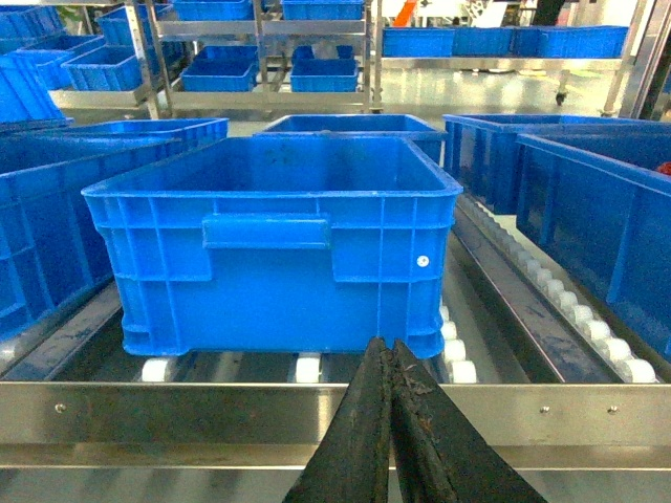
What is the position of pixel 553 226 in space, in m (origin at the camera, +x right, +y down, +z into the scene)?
(0.326, -0.053, 0.649)

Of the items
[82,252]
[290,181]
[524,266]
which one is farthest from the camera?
[290,181]

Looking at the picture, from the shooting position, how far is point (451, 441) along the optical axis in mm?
68

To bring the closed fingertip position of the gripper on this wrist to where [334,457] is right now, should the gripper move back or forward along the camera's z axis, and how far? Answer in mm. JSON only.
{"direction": "back", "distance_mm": 36}

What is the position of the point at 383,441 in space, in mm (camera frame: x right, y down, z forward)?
(7, 30, 69)

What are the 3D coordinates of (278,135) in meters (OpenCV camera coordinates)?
(-0.114, -0.222, 0.745)

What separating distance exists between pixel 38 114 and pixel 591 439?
4.368 feet

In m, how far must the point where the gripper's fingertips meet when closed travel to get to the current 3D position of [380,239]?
0.253

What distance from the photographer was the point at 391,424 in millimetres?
86

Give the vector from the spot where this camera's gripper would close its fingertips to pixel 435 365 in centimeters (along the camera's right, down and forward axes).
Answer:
(8.6, 8.4, 32.9)

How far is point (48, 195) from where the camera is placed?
47.0 cm

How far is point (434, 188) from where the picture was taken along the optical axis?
1.345 feet

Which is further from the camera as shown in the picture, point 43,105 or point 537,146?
point 43,105

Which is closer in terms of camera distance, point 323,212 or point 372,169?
point 323,212

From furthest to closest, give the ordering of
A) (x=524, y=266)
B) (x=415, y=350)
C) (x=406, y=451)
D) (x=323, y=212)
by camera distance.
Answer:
(x=524, y=266) > (x=415, y=350) > (x=323, y=212) > (x=406, y=451)

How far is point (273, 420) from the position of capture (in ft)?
1.137

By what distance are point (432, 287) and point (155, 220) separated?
244 millimetres

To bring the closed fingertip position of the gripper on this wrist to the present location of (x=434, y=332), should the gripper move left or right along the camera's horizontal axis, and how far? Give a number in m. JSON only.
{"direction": "right", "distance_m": 0.077}

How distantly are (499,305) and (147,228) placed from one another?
0.383 m

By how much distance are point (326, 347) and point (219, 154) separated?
0.428m

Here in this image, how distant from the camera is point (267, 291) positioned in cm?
37.8

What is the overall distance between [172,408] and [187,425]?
0.021 metres

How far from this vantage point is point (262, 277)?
37.1 centimetres

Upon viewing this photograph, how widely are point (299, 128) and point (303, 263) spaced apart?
31.68 inches

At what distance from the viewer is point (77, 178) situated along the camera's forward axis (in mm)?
509

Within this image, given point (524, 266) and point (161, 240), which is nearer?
point (161, 240)

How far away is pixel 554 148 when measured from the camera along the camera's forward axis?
24.11 inches
